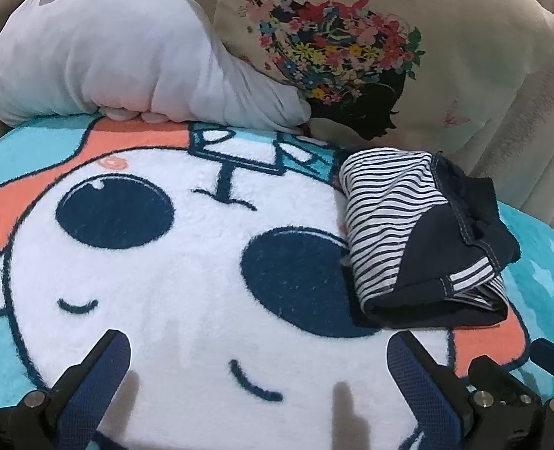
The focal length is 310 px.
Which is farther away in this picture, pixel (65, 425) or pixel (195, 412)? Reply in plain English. pixel (195, 412)
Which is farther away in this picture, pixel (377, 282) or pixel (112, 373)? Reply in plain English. pixel (377, 282)
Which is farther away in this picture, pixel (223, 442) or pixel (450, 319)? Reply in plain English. pixel (450, 319)
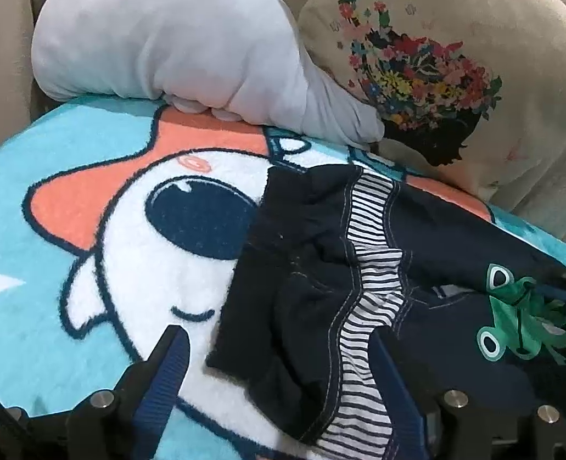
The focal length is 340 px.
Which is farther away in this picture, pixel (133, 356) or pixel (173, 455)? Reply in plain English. pixel (133, 356)
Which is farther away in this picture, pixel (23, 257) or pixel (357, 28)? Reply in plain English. pixel (357, 28)
